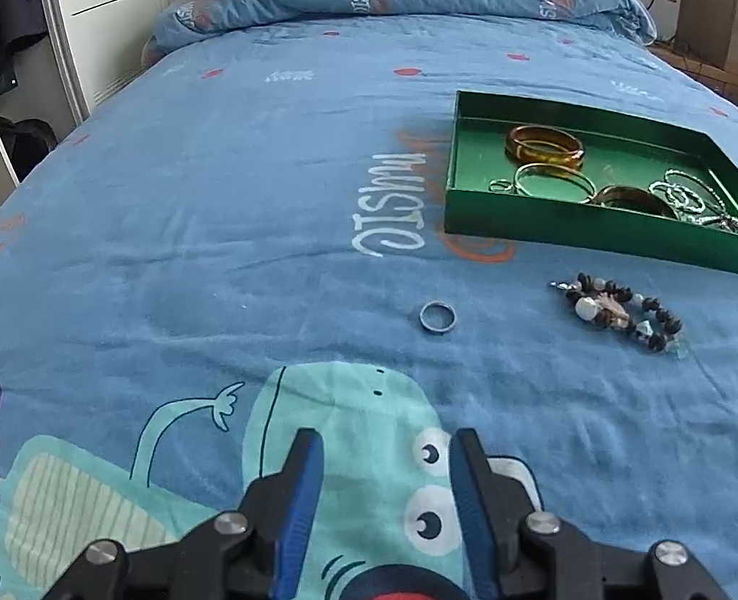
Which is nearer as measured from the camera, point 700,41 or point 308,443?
point 308,443

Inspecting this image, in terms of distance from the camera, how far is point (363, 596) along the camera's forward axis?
154 millimetres

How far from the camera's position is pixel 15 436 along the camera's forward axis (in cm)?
21.4

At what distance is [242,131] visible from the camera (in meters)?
0.47

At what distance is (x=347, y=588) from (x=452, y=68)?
66.7 centimetres

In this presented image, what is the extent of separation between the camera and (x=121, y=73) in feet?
4.08

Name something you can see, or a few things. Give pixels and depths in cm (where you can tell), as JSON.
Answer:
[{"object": "green tray", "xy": [608, 238], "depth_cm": 26.8}, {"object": "beaded bracelet", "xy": [620, 310]}, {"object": "small blue ring", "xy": [437, 316]}]

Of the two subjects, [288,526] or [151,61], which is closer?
[288,526]

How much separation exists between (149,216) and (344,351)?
0.24 meters

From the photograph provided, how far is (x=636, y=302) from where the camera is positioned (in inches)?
9.26

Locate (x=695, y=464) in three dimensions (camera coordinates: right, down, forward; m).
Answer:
(0.165, 0.081, 0.167)

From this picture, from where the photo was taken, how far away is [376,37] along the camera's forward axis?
820 millimetres

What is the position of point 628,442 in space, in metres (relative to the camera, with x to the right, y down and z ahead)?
(0.128, 0.069, 0.183)

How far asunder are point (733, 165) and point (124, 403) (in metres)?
0.56

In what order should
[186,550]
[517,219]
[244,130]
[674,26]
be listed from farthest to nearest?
[674,26], [244,130], [517,219], [186,550]

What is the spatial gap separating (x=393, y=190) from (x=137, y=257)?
0.21 metres

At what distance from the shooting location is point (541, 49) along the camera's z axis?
756 millimetres

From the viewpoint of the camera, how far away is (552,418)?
0.652 feet
